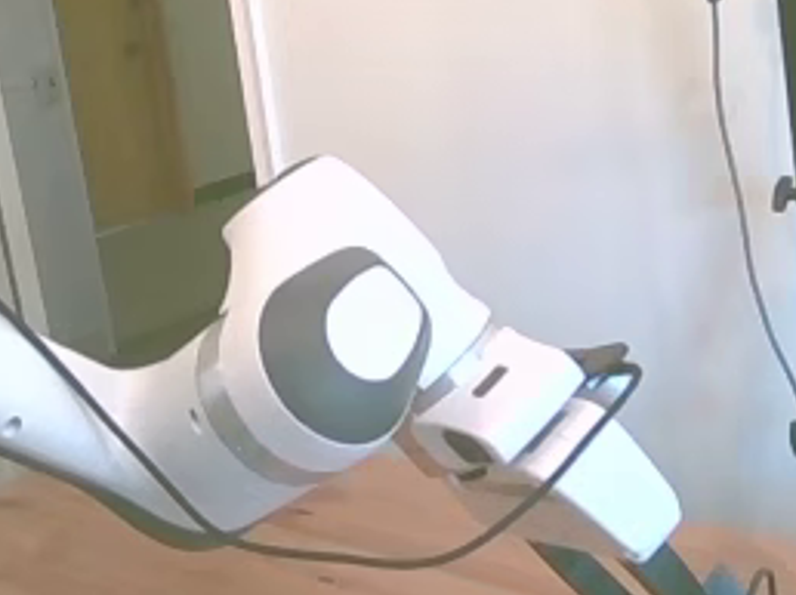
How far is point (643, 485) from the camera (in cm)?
58.2
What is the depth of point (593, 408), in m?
0.59
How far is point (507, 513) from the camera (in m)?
0.70
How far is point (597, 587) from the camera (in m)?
0.72
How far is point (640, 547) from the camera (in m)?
0.58
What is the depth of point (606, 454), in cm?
58.1
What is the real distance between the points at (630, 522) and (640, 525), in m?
0.005
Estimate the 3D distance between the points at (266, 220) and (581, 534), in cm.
22.6
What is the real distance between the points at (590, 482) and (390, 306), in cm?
12.7
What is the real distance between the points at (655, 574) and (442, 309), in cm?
17.3
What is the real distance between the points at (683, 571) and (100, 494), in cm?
30.1
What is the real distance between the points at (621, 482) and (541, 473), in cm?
3.9
